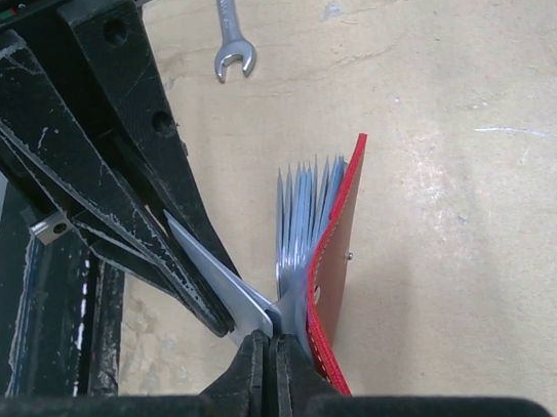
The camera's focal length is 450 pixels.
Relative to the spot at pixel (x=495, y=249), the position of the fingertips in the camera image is lower.
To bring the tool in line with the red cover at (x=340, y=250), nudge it right.
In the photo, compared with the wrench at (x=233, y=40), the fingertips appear lower.
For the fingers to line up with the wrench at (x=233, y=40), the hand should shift 29 mm to the left.
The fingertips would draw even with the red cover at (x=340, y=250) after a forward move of 36 mm.
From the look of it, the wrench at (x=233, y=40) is 355 mm from the camera.
